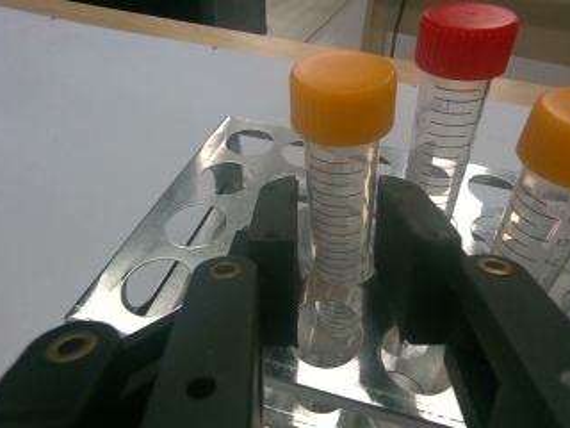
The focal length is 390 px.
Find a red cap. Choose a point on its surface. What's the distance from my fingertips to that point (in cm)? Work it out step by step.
Where the fingertips would meet: pixel (340, 236), depth: about 11.2 cm
Red cap: pixel (469, 31), depth: about 7.9 cm
Forward = object depth - fingertip depth = 7.9 - 11.2 = -3.3 cm
Right of the fingertips: about 2.4 cm
Down from the fingertips: about -4.4 cm
Total distance = sqrt(forward^2 + right^2 + down^2) = sqrt((-3.3)^2 + 2.4^2 + (-4.4)^2) = 6.0 cm
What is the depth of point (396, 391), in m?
0.08
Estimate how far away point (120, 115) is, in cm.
29.7
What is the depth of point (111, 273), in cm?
10.6
